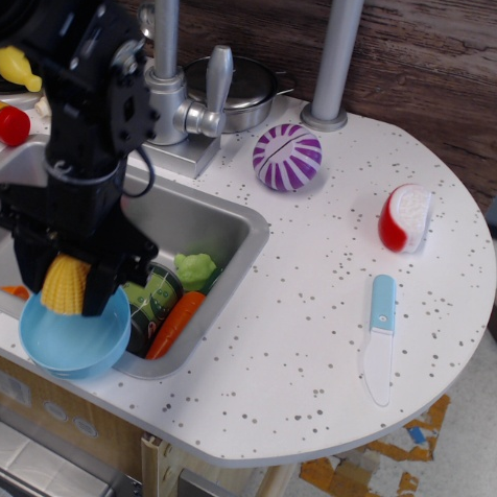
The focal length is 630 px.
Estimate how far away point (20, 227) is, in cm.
36.7
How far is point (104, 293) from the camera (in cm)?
37.2
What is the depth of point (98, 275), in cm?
36.2
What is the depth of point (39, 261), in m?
0.39
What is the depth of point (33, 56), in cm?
22.8
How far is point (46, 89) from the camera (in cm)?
30.2
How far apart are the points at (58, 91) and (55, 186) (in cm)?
4.9
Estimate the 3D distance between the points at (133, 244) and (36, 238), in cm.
6.0
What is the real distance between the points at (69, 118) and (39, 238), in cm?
9.9
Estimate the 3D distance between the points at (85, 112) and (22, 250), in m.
0.11
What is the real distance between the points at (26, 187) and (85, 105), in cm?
8.7
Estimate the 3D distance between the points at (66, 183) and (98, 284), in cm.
7.6
